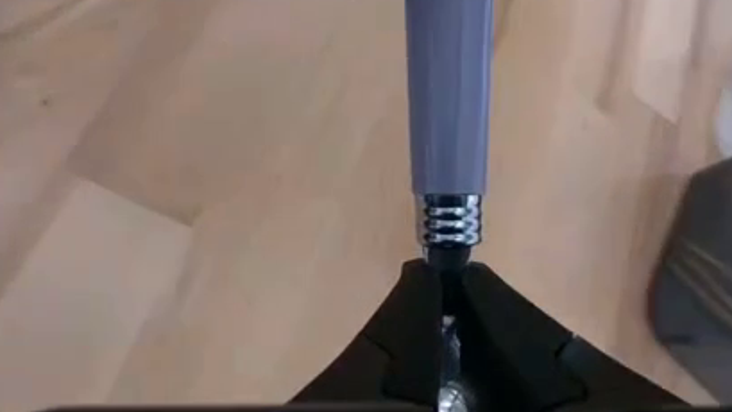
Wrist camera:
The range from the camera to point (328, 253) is 23.2 centimetres.
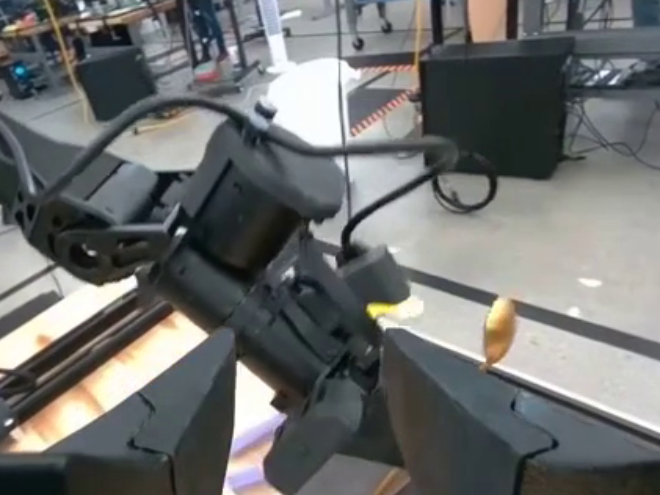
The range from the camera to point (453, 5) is 329.9 centimetres.
